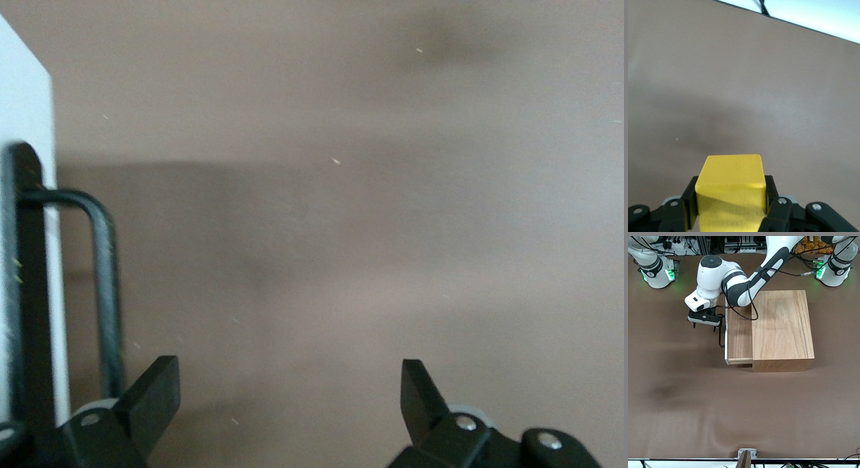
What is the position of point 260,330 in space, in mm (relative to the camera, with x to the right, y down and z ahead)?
(-47, 78, 319)

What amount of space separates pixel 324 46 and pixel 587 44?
314 millimetres

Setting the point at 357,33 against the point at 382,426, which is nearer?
the point at 382,426

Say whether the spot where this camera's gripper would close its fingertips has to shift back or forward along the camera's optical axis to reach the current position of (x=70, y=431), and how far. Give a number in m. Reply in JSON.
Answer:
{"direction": "back", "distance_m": 0.063}

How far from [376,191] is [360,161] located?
3.2 centimetres

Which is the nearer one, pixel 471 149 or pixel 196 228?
pixel 196 228

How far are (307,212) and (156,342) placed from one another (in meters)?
0.17

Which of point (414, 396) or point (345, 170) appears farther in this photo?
point (345, 170)

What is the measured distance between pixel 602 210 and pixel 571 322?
131 mm

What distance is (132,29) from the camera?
32.1 cm

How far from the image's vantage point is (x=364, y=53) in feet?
1.21

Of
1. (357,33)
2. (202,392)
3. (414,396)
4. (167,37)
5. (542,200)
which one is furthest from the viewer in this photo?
(542,200)

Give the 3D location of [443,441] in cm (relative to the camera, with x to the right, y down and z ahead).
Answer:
(3.3, 5.3, 9.7)

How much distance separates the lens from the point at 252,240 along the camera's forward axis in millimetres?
325

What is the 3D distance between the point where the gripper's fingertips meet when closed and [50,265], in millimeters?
127

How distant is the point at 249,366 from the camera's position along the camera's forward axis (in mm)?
314

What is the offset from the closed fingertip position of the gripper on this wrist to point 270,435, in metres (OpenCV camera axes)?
(-0.027, 0.101, 0.147)

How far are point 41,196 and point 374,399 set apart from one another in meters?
0.29

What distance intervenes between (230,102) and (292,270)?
0.16 metres

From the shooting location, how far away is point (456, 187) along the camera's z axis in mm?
375

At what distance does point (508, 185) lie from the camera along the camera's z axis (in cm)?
38.8

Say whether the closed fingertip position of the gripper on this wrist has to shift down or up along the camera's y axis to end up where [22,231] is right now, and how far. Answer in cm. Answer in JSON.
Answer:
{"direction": "up", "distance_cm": 6.5}

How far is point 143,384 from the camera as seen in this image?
126 mm

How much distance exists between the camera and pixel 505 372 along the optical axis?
1.196 feet

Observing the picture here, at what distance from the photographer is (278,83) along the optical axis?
346mm

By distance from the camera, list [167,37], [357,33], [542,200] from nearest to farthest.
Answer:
[167,37]
[357,33]
[542,200]

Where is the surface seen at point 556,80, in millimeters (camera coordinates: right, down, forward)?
(267, -175, 415)
